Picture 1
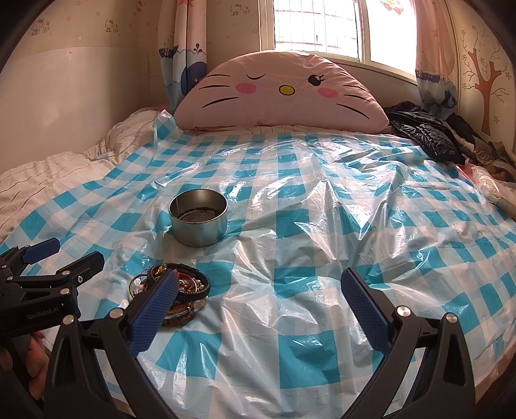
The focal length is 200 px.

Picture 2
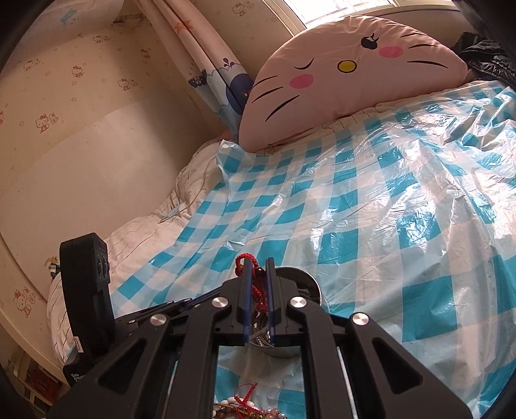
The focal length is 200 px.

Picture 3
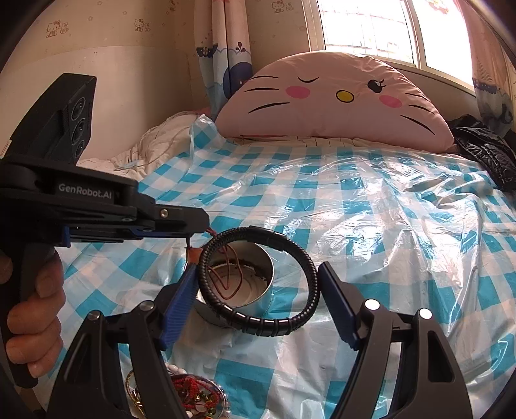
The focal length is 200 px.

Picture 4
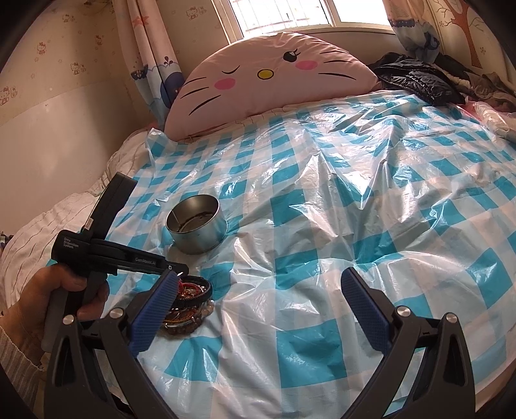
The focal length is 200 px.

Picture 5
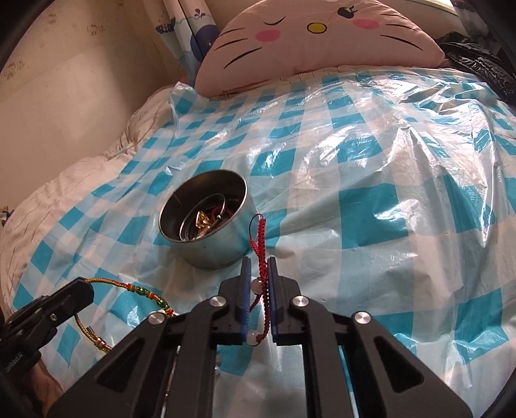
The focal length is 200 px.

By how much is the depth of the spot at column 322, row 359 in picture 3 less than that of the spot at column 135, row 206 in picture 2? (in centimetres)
59.1cm
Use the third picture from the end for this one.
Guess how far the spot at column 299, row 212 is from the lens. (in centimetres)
About 35.2cm
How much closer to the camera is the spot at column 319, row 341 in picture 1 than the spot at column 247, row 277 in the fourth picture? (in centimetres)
8.0cm
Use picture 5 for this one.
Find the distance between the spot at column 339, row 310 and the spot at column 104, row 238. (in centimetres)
About 35.6cm
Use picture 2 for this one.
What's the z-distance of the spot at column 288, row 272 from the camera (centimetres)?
About 22.4cm
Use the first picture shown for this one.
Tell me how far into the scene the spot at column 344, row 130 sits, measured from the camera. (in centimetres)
About 81.1cm
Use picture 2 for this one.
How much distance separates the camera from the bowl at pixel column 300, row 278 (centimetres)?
About 21.3cm
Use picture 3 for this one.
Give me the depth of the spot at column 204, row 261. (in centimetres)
About 11.1cm
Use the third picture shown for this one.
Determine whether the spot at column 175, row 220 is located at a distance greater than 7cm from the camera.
Yes
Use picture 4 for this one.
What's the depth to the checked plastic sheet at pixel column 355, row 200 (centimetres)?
About 25.3cm
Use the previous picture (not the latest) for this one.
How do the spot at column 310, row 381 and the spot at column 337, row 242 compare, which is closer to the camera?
The spot at column 310, row 381
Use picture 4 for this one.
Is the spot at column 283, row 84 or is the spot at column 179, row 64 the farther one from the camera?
The spot at column 179, row 64
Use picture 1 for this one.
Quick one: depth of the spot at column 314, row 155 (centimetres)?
About 56.5cm
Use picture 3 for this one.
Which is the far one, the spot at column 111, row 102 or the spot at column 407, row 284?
The spot at column 111, row 102
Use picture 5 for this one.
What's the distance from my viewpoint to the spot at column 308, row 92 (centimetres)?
About 48.4cm
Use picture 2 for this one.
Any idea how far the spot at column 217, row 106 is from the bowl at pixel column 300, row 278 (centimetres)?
About 90.4cm
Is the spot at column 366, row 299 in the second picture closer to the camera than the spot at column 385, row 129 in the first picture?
Yes
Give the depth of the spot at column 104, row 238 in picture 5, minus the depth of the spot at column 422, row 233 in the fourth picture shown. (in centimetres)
8.6cm
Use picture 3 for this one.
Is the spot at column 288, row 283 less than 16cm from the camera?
No
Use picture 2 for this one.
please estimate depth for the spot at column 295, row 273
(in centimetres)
About 21.7cm
